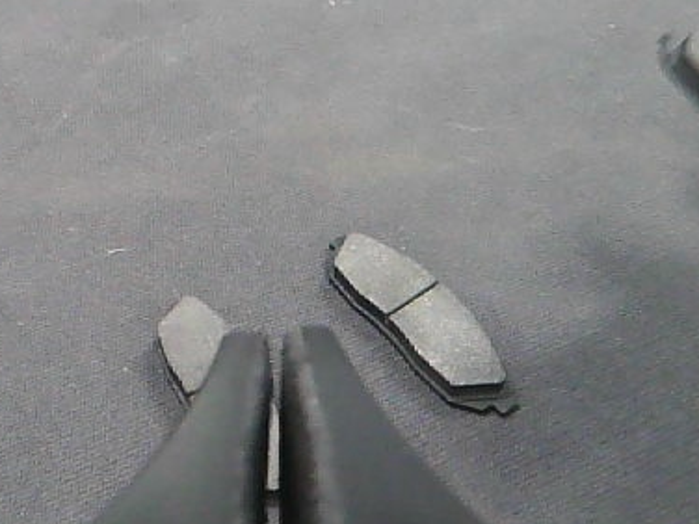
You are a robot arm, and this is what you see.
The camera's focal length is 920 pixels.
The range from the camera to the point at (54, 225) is 18.3 in.
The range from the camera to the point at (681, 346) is 16.9 in.
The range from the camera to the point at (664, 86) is 21.8 in.
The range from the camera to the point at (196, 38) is 22.8 in.
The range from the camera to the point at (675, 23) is 23.6 in.
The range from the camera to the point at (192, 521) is 3.2 in.
